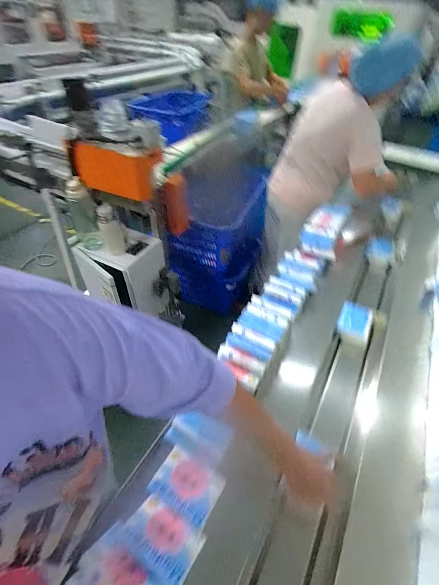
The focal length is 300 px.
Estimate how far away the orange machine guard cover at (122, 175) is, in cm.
113.1
